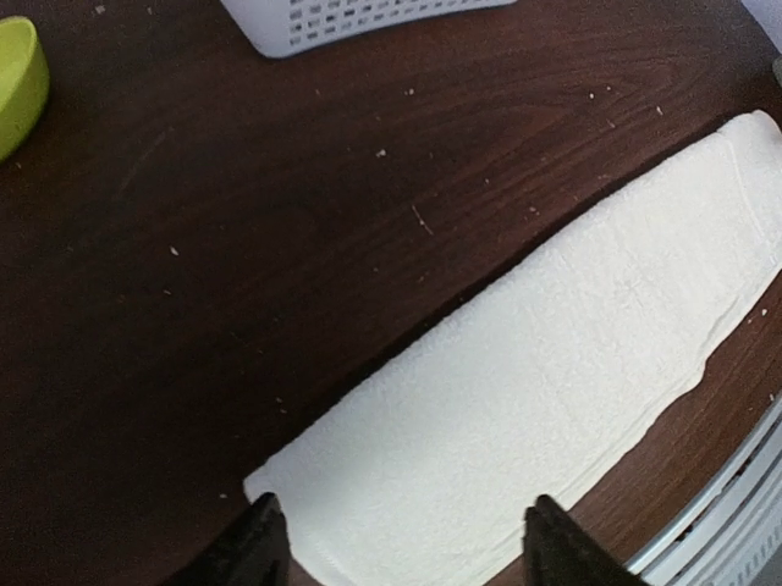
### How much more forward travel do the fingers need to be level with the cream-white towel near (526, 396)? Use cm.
That'd be 10.1 centimetres.

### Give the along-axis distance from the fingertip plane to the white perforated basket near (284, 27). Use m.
Around 0.155 metres to go.

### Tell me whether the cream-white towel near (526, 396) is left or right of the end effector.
I'd say right.

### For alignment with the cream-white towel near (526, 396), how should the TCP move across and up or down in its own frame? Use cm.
The in-plane displacement from the gripper axis to the cream-white towel near (526, 396) amounts to 6.2 centimetres right and 3.8 centimetres down.

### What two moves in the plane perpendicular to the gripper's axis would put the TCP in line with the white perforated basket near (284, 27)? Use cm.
It's 6.4 centimetres left and 14.7 centimetres up in the gripper's frame.

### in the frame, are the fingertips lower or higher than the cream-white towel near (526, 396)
The fingertips are lower in the frame.

